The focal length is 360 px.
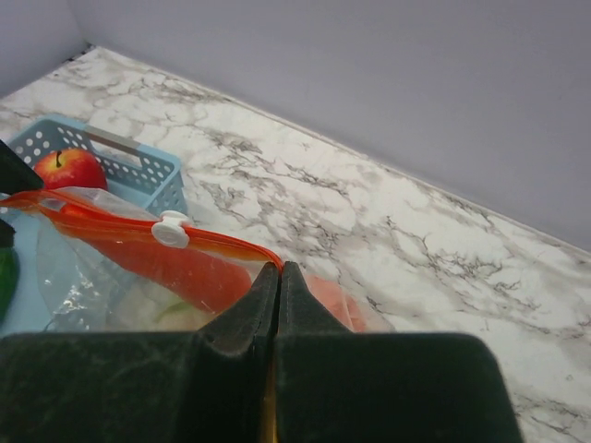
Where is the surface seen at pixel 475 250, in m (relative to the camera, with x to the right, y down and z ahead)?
(0.221, 0.034, 0.450)

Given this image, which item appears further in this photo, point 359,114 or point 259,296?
point 359,114

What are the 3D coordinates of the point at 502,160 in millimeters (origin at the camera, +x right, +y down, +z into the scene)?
(251, -78, 441)

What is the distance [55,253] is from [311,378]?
0.49m

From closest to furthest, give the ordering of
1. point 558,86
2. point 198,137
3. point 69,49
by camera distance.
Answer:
1. point 558,86
2. point 198,137
3. point 69,49

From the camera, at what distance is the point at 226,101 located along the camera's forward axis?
61.2cm

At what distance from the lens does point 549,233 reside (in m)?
0.47

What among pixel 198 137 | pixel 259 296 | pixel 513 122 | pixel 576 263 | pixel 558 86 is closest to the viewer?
pixel 259 296

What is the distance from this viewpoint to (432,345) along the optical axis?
0.03m

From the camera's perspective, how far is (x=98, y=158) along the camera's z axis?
1.524 feet

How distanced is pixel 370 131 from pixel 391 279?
219mm

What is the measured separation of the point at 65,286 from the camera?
40.1 centimetres

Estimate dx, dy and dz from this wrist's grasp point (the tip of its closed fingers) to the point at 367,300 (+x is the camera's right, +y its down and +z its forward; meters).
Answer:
(0.084, 0.067, 0.258)

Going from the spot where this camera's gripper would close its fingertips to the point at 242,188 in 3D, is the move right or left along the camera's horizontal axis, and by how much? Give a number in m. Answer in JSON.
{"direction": "left", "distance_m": 0.070}

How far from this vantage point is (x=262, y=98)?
0.59 metres

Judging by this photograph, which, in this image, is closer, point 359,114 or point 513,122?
point 513,122

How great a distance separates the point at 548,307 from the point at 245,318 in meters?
0.44

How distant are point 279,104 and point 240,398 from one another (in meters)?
0.57

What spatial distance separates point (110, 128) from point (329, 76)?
348 mm

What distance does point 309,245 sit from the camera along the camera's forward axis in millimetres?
448

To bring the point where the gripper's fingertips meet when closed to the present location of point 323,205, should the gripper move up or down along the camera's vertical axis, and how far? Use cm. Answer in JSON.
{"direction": "up", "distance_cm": 4.4}

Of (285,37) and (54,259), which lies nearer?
(54,259)

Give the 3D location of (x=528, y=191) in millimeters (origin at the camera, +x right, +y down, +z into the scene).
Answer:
(289, -40, 450)

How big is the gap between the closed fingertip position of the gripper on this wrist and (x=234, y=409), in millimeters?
94

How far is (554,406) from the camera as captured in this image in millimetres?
347

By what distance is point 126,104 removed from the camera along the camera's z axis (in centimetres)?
60.1

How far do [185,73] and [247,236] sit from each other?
371 mm
